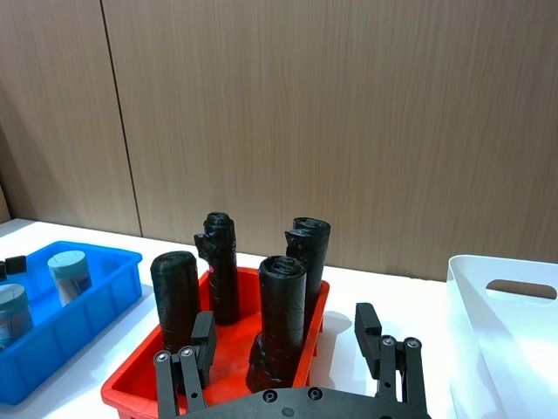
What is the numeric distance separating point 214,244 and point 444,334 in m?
0.34

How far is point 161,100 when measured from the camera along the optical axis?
637 millimetres

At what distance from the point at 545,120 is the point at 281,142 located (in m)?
0.38

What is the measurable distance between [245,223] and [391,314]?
31.3 cm

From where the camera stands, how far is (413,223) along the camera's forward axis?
1.876ft

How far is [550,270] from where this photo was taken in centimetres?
41.7

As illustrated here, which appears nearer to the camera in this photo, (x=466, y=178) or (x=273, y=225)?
(x=466, y=178)

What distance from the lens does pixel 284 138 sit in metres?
0.59

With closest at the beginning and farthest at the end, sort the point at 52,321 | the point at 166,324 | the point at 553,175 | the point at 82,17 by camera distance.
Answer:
1. the point at 166,324
2. the point at 52,321
3. the point at 553,175
4. the point at 82,17

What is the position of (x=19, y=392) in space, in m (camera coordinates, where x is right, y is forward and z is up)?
(-0.283, 0.375, -0.200)

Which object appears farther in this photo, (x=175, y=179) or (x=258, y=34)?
(x=175, y=179)

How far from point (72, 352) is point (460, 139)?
61.2cm

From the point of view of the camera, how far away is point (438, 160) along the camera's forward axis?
52.5 cm

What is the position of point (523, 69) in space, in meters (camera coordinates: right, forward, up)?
(0.327, 0.452, 0.187)

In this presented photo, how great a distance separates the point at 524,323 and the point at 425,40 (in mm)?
402

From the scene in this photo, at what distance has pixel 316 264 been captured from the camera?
0.42 meters

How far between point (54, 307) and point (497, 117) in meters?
0.72

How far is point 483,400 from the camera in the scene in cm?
27.2

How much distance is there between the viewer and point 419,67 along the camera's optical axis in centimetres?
48.9

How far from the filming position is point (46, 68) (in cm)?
68.7

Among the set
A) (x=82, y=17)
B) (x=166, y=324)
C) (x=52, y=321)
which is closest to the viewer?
(x=166, y=324)

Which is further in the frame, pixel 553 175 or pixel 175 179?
pixel 175 179

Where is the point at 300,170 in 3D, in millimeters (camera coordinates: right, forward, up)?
(40, 602, 69)
